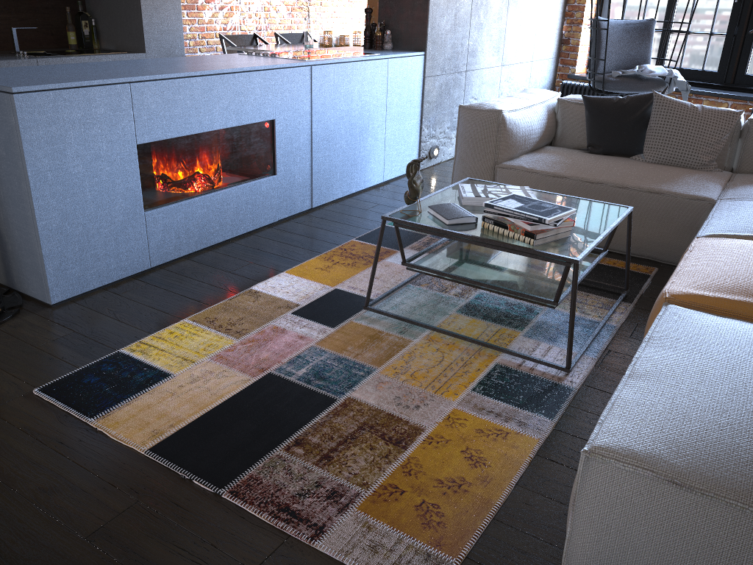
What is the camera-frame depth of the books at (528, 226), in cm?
235.6
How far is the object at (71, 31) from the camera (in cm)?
531.0
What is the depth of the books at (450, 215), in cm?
249.4
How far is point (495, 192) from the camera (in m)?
2.727
